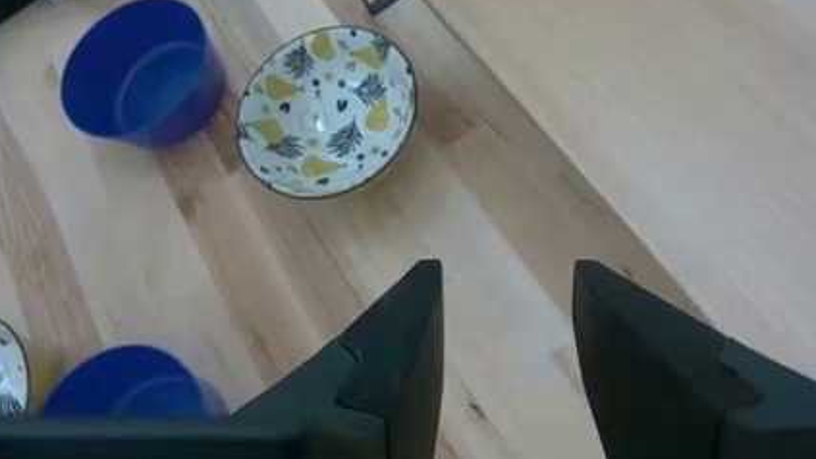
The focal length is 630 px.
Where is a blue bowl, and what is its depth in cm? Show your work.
Location: (143, 83)
Edges: (64, 72), (222, 72)
Size in pixels = 222 - 64 = 158 px
True size ≈ 12.1 cm
Depth = focal length · true size / size in pixels = 630 · 12.1 / 158 = 48.2 cm
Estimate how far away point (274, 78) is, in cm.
41.9
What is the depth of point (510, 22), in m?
0.276
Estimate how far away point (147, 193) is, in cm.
46.1
